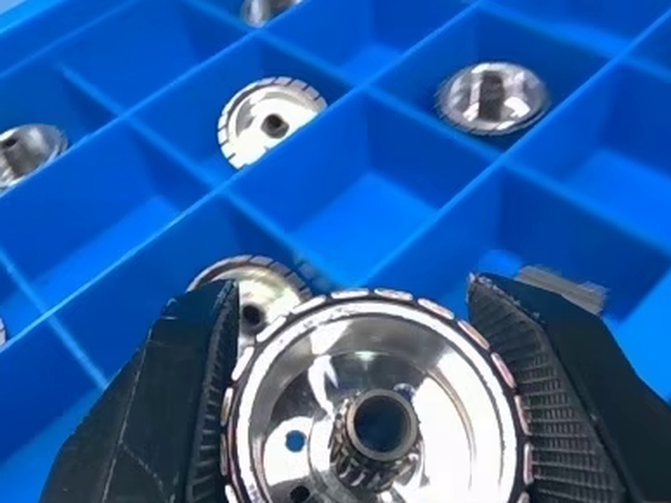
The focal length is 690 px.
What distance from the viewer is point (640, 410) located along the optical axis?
74mm

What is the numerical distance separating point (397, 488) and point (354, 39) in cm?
21.3

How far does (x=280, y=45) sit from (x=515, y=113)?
0.271ft

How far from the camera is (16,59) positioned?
225mm

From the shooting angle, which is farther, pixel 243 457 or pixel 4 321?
pixel 4 321

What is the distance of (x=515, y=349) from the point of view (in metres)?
0.093

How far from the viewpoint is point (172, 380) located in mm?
77

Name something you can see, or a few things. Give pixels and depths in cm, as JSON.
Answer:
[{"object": "roller", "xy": [375, 450], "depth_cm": 8.3}]

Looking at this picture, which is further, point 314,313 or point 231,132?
point 231,132

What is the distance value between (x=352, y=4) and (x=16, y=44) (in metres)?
0.122

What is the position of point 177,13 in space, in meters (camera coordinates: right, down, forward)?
(-0.061, -0.093, 0.259)

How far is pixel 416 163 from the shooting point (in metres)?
0.221

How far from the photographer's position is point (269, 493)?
8.4 cm

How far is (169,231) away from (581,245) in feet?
0.357

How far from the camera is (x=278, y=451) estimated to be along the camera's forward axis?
0.086 metres

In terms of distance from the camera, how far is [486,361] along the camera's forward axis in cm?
8.6

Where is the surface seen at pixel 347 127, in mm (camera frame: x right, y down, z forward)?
(4, -39, 217)

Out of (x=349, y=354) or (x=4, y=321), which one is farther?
(x=4, y=321)
